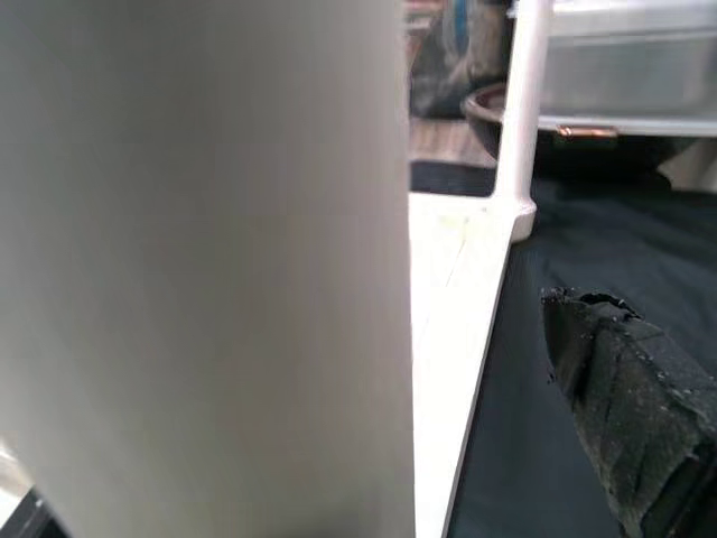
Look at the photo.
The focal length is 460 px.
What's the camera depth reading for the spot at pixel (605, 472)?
~0.077 m.

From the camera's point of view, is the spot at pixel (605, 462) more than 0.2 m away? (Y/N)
N.

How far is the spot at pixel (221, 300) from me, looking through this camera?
~0.040 m.

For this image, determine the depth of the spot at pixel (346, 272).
~0.046 m.

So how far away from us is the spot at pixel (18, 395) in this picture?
~0.046 m.

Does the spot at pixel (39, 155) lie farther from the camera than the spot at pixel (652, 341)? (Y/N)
N.

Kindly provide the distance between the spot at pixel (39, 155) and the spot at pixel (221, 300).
~0.017 m.

